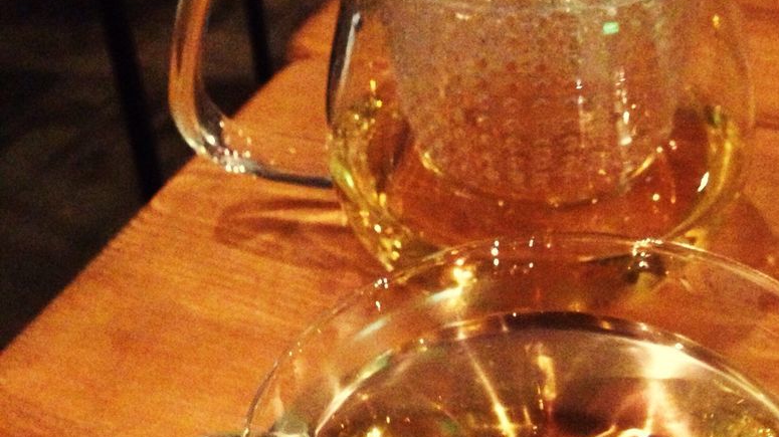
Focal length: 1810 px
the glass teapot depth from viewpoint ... 38.8 cm
